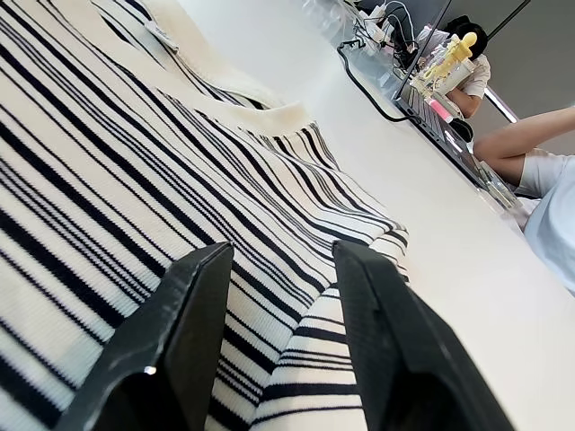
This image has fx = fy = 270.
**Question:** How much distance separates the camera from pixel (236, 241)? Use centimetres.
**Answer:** The camera sees pixel (236, 241) at a depth of 11.5cm.

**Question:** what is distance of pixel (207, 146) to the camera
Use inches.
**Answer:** The distance between the lens and pixel (207, 146) is 5.2in.

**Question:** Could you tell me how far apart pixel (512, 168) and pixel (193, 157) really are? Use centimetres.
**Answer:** Pixel (512, 168) and pixel (193, 157) are 97.9cm apart.

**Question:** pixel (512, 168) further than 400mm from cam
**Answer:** Yes.

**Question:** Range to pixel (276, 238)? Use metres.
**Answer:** Along the camera's viewing axis, pixel (276, 238) is 0.128m out.

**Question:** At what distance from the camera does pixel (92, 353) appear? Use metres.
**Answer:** From the lens, pixel (92, 353) is about 0.068m away.

